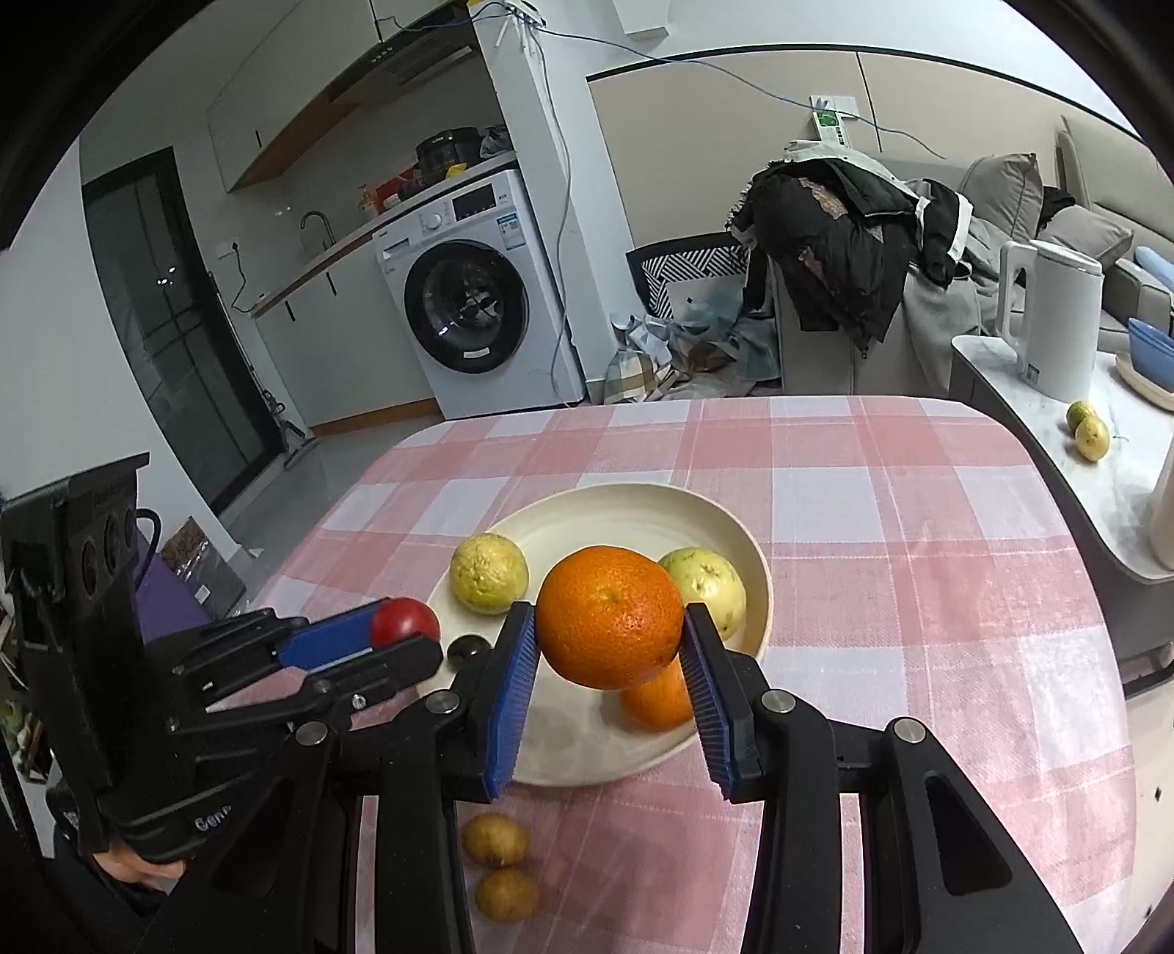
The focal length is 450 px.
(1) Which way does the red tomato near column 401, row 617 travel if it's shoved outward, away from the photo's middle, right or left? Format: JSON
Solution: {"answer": "left"}
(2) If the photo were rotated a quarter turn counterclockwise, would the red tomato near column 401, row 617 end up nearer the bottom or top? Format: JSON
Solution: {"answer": "bottom"}
